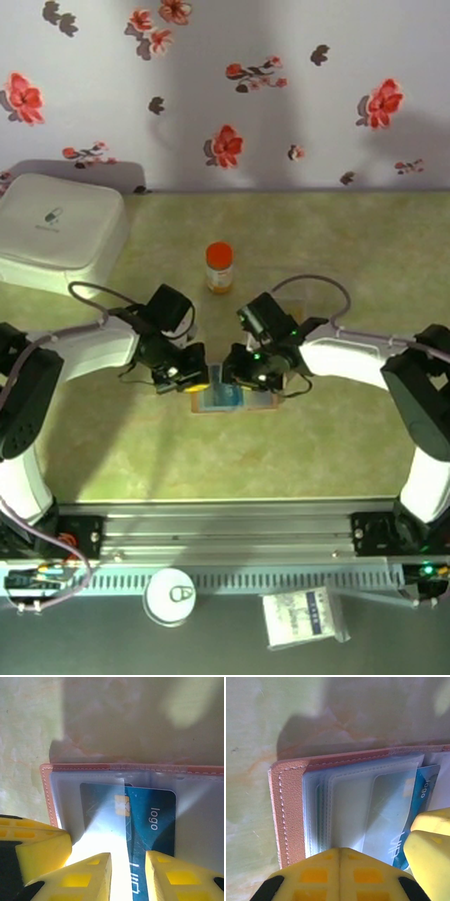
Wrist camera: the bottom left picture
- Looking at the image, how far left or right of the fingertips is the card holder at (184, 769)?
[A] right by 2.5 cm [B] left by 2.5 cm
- [A] right by 2.5 cm
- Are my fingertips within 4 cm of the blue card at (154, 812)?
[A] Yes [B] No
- [A] Yes
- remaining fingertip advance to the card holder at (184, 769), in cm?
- 1.0 cm
